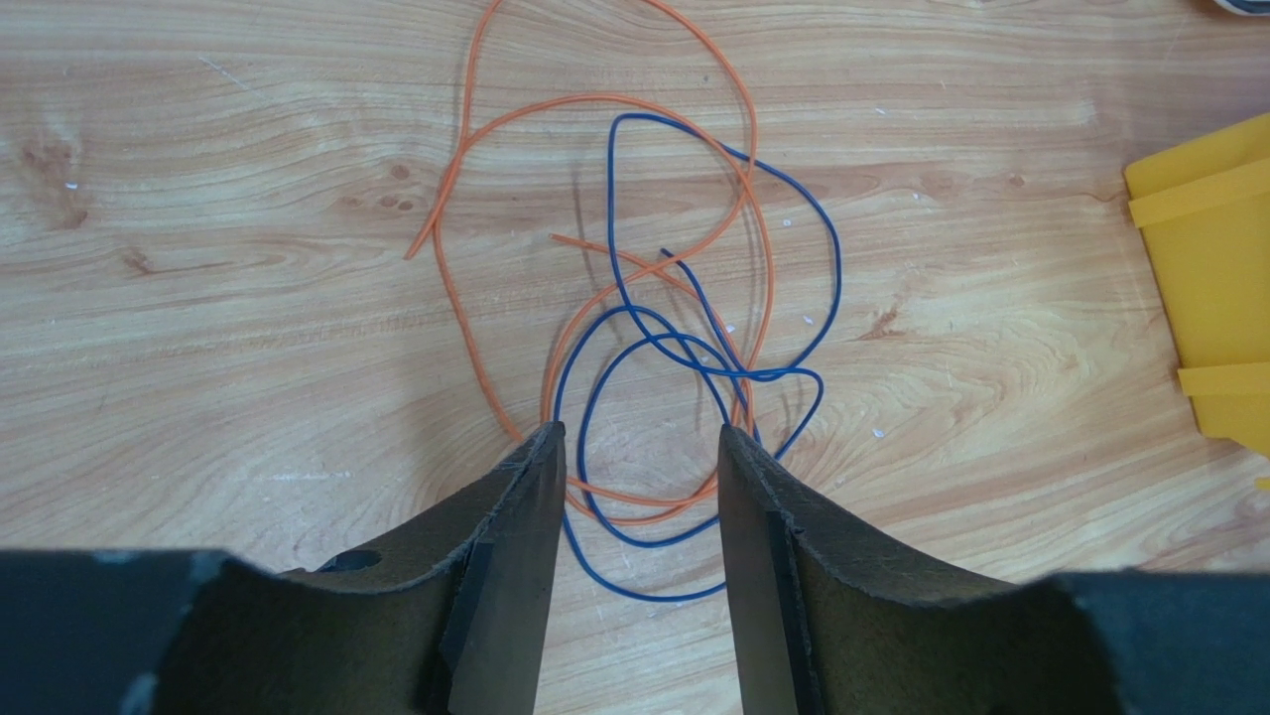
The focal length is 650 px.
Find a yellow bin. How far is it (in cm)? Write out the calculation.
Location: (1197, 185)
Edge pixels: (1197, 139), (1197, 420)
Apparent size = 420 - 139 = 281 px
Physical size: about 14.0 cm
Distance = focal length * physical size / apparent size = 650 * 14.0 / 281 = 32.4 cm
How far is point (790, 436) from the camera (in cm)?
24.8
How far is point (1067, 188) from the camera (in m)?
0.317
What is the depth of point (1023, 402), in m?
0.292
